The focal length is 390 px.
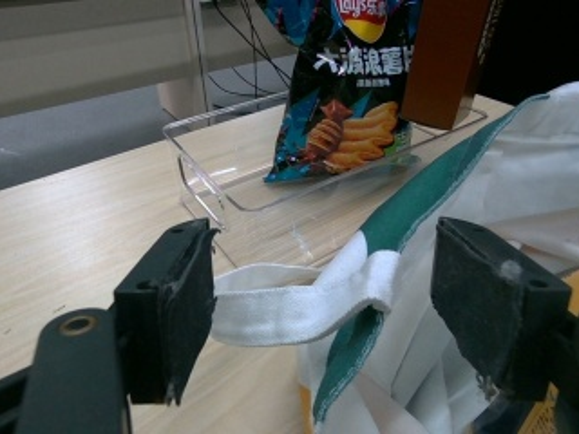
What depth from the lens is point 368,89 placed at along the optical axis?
0.334m

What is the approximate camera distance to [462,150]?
183 mm

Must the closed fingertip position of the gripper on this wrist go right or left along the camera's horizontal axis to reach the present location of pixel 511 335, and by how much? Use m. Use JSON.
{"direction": "right", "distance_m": 0.030}

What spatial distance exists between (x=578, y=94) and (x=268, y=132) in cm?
31.2

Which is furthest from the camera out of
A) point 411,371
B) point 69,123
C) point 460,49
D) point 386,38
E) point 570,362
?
point 69,123

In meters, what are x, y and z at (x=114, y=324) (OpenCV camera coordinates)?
(-0.029, 0.018, 0.066)

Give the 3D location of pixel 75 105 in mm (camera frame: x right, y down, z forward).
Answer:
(-1153, -600, 2116)

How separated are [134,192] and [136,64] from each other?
1.243 m

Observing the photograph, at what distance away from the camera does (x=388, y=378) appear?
0.720 feet

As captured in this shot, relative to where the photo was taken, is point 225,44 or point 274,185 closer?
point 274,185

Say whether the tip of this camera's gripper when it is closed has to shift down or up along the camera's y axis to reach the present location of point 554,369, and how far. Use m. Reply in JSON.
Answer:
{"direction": "down", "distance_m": 0.019}

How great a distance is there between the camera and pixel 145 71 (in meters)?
1.476

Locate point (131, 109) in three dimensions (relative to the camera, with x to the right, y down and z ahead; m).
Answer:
(-0.840, -0.572, 2.090)

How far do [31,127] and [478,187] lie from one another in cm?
219.7

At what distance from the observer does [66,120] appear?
1.989 meters

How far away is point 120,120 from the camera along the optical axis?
6.518ft

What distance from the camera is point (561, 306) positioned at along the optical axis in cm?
6.8

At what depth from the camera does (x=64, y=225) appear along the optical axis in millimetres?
361

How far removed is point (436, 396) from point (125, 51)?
152.4 cm

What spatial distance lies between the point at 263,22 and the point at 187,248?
1.733 meters

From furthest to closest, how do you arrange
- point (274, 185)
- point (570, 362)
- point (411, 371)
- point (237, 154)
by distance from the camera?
1. point (237, 154)
2. point (274, 185)
3. point (411, 371)
4. point (570, 362)

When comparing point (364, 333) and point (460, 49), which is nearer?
point (364, 333)

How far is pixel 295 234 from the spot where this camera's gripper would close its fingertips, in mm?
234

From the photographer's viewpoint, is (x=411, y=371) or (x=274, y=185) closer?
(x=411, y=371)

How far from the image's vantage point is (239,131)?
0.464 meters

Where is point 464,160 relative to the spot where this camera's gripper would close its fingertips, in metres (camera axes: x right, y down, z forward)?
(0.067, -0.033, 0.060)

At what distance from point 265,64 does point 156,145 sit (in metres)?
1.685
